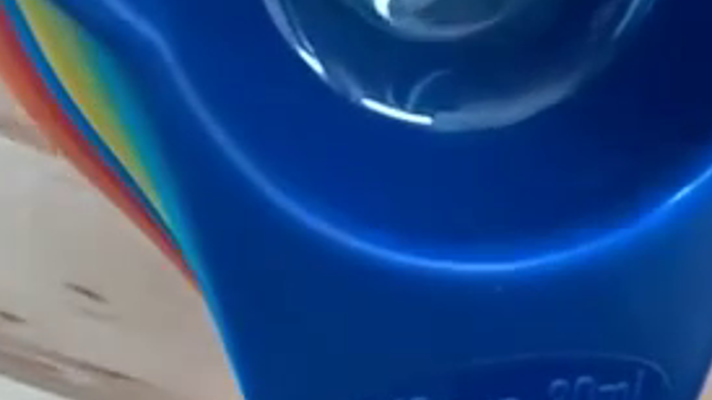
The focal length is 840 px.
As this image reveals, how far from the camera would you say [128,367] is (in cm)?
16.3

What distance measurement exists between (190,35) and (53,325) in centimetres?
11.7

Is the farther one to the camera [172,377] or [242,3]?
[172,377]

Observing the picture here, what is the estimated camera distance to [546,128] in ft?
0.23

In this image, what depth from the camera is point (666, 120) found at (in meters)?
0.07

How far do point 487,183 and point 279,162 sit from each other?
0.02m

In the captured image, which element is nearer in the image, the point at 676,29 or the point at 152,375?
the point at 676,29

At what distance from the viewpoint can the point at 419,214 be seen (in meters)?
0.06

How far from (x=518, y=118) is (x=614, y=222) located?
0.039 feet

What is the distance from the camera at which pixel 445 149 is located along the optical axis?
0.224 ft

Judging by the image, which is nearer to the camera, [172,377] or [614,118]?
[614,118]

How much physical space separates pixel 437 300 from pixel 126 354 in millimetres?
115

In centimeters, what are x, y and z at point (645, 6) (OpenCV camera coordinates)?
(2.4, -1.6, 7.0)

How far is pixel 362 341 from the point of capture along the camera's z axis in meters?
0.06

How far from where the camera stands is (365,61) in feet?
0.23

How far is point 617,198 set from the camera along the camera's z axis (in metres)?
0.07

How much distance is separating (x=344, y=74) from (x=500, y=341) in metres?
0.02

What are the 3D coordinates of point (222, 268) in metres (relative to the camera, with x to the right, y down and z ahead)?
(-0.010, 0.005, 0.062)

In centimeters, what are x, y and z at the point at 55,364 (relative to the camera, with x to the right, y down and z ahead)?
(-5.8, 3.2, 16.1)

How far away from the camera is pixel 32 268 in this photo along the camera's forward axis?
0.517 feet

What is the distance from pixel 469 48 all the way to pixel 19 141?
108 mm
